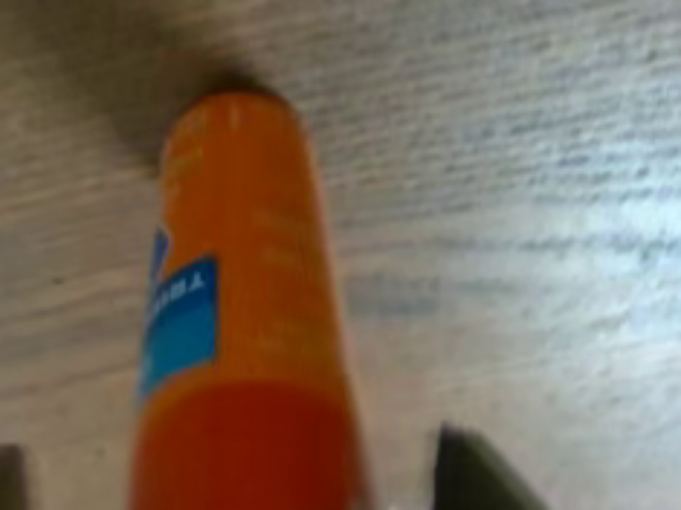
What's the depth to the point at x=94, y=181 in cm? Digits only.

17.0

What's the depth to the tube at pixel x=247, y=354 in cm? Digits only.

10.5

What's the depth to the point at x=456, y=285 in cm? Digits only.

19.5

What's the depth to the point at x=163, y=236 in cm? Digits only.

13.6

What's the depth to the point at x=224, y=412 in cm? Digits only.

9.8

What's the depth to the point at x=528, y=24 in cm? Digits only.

16.5

